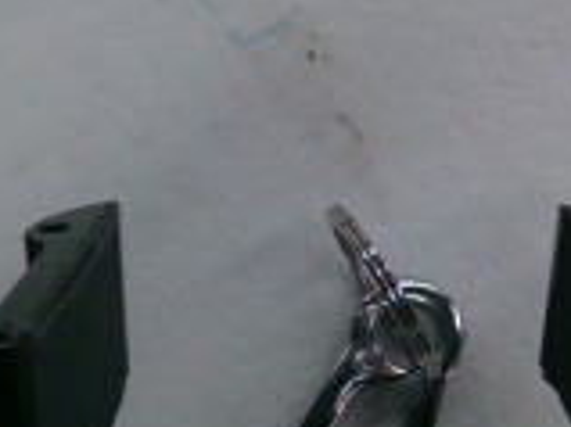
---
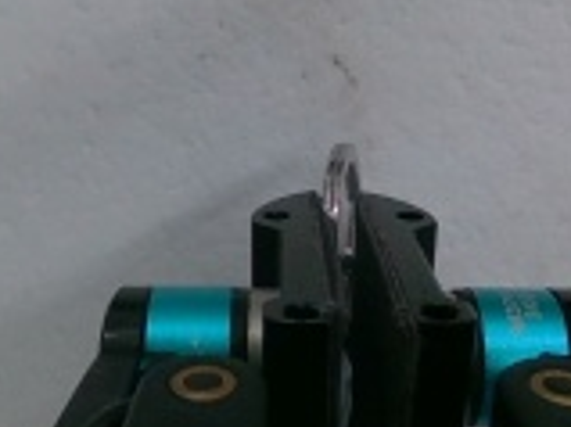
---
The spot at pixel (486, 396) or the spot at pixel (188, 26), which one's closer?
The spot at pixel (486, 396).
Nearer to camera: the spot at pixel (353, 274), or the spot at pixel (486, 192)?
The closer one is the spot at pixel (353, 274).
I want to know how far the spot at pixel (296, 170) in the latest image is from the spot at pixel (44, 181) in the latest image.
The distance is about 0.042 metres.
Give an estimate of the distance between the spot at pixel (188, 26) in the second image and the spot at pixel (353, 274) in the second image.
The distance is about 0.061 metres.
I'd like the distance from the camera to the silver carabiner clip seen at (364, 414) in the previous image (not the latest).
Somewhere near 0.131 metres.
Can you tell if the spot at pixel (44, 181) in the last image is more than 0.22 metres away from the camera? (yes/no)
no
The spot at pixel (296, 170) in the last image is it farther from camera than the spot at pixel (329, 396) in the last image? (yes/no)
yes
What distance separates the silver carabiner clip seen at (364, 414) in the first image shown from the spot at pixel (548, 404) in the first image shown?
About 0.030 metres.
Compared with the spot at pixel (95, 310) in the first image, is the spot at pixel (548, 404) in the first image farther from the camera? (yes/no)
yes
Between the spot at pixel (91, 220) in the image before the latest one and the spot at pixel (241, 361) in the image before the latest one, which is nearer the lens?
Looks like the spot at pixel (91, 220) in the image before the latest one.
